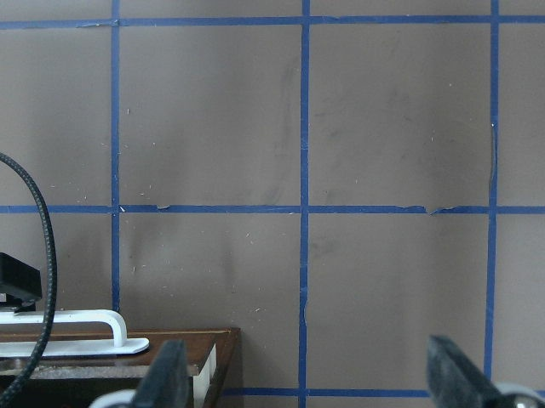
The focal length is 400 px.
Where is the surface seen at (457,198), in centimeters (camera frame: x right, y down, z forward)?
(23.3, -0.9, 50.0)

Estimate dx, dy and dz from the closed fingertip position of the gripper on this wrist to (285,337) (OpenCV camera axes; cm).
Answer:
(0.3, 11.5, 35.3)

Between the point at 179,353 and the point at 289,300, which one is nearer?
the point at 179,353

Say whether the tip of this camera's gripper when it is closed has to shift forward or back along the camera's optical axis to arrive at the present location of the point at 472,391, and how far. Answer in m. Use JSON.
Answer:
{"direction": "back", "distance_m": 0.049}

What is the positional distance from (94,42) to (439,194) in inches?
18.92

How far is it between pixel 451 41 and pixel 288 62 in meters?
0.206

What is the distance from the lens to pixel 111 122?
1.669ft

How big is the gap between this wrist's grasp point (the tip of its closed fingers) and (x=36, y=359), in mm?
279

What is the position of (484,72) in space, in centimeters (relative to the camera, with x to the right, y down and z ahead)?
(26.4, -16.6, 49.3)

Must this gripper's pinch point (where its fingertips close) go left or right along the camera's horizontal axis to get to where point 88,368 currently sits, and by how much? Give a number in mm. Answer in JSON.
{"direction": "left", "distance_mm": 184}

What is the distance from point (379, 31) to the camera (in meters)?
0.495

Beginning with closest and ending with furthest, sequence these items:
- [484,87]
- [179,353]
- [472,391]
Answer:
[472,391] → [179,353] → [484,87]

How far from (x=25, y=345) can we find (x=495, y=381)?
0.553m

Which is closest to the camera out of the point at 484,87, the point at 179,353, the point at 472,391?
the point at 472,391

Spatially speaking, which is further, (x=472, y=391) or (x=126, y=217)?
(x=126, y=217)

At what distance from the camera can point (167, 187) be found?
510 millimetres

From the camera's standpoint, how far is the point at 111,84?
0.507 metres

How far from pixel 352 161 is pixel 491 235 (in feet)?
0.655

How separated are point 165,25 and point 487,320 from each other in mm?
558

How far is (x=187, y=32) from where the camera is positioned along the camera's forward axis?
50.1 cm

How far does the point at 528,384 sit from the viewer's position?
0.506 metres

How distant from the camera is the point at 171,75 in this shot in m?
0.504

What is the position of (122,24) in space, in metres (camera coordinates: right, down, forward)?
(-0.193, -0.231, 0.503)

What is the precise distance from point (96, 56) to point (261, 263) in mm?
339

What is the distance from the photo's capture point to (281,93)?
0.501 m

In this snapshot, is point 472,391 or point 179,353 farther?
point 179,353

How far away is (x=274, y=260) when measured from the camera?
20.07 inches
